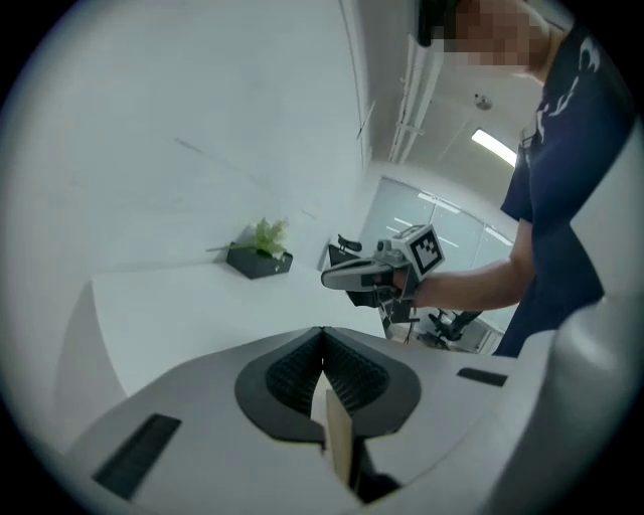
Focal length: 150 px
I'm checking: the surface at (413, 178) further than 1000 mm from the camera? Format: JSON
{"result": true}
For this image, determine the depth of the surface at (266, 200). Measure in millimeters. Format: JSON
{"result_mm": 600}
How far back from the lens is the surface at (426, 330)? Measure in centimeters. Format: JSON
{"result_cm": 222.1}
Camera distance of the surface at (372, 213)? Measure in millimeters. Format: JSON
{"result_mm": 2573}
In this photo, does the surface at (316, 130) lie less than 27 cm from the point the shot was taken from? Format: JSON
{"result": false}
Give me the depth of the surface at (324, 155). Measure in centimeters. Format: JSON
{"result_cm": 89.0}
